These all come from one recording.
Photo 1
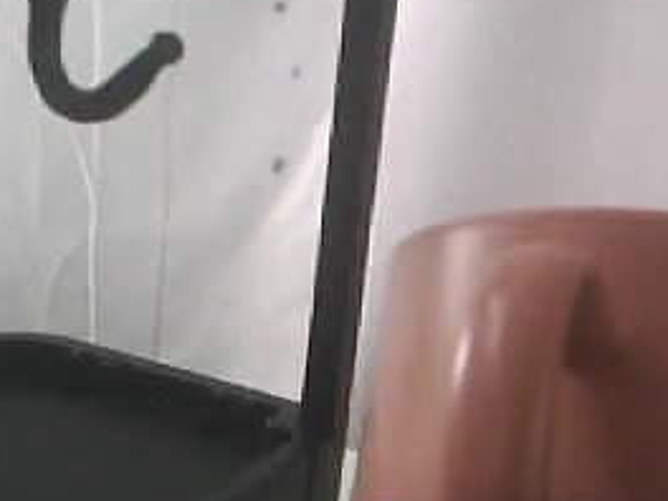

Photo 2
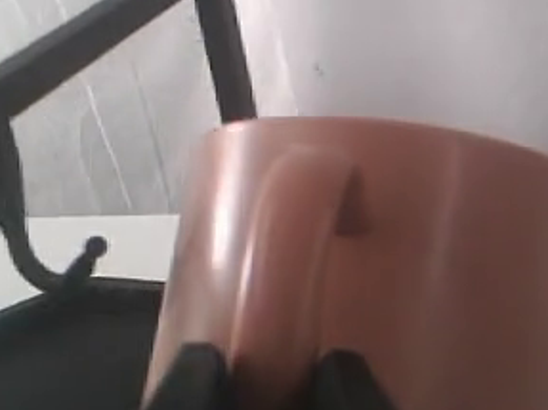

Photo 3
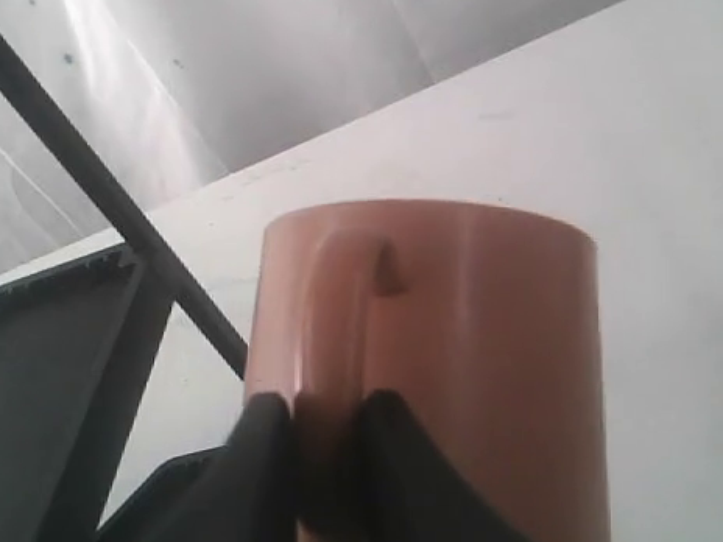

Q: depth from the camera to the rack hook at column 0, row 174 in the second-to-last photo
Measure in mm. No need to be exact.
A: About 219 mm.
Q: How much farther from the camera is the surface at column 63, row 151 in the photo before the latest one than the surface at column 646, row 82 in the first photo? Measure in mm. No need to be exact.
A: 203 mm.
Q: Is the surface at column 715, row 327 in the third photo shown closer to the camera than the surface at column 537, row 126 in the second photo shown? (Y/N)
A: Y.
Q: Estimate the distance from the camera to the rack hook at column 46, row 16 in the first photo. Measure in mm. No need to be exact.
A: About 221 mm.
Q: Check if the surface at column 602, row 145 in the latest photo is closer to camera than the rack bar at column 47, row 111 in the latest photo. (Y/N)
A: N.
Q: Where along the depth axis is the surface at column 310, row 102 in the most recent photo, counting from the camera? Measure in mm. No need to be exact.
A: About 827 mm.
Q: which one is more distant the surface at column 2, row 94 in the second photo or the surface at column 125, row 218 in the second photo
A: The surface at column 125, row 218 in the second photo.
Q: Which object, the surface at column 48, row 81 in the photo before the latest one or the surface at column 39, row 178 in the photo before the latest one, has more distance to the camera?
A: The surface at column 39, row 178 in the photo before the latest one.
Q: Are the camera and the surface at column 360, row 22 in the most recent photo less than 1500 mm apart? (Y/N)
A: Y.
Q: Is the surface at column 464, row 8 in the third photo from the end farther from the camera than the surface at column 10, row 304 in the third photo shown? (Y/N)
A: Y.
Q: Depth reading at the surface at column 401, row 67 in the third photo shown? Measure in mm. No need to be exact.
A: About 801 mm.
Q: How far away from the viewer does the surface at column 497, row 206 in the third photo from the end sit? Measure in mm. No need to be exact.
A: About 808 mm.
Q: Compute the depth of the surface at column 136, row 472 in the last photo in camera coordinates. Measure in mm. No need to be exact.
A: About 501 mm.
